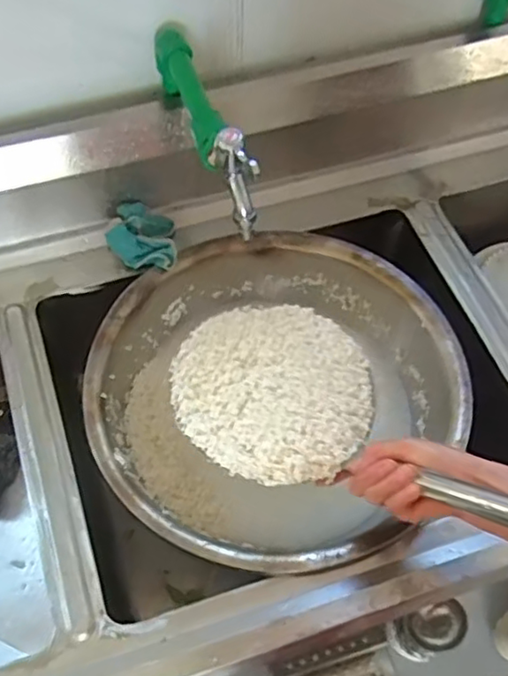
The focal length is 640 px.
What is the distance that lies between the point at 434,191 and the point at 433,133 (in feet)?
0.252

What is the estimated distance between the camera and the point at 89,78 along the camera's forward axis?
73.6cm

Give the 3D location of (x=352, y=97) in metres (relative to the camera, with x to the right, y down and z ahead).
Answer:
(0.120, -0.291, 0.817)

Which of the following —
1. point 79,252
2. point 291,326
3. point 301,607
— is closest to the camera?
point 301,607

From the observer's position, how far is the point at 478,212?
3.249ft

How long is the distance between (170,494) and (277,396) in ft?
0.571

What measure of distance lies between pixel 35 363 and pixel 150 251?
191 mm

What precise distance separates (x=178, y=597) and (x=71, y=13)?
2.162 feet

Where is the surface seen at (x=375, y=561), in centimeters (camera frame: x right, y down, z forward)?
(11.8, 21.9, 60.8)

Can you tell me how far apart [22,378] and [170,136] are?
0.319m

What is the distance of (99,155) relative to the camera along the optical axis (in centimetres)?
72.7

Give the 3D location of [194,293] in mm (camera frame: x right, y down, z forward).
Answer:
(-77, -56, 823)

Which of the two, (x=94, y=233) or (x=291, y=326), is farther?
(x=94, y=233)

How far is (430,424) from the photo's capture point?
73.8 cm

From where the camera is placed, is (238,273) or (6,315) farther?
(238,273)

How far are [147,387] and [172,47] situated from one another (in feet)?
1.229

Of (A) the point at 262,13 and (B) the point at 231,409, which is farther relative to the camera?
(A) the point at 262,13

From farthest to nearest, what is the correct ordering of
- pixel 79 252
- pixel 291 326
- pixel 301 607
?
1. pixel 79 252
2. pixel 291 326
3. pixel 301 607

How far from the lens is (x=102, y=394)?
686 millimetres

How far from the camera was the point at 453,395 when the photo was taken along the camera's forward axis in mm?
714

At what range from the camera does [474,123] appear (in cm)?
90.5

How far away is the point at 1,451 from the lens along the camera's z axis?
808 mm

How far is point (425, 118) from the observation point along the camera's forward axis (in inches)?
34.80
